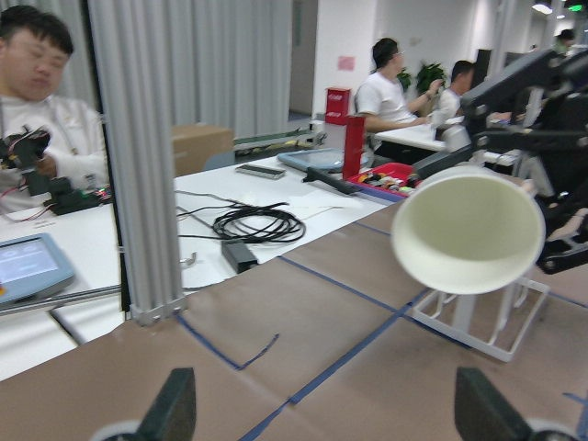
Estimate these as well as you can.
the spot at pixel [277, 233] compared to the spot at pixel [271, 308], nearer: The spot at pixel [271, 308].
camera-to-spot at pixel [11, 212] distance: 1056 mm.
the spot at pixel [271, 308] ↔ the spot at pixel [11, 212] distance: 821 mm.
